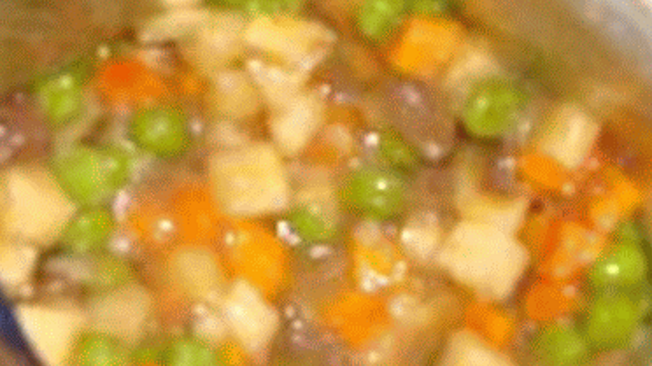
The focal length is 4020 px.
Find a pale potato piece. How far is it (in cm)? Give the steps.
Position in the image: (482, 258)
Edge pixels: (442, 242), (521, 275)
Size in pixels = sqrt((521 - 442)**2 + (275 - 242)**2) = 86 px
Physical size ~ 1.1 cm
Distance from the camera = focal length * physical size / size in pixels = 4020 * 1.1 / 86 = 51.4 cm
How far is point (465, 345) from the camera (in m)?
0.515
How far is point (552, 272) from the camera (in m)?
0.524
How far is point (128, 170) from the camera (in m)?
0.524
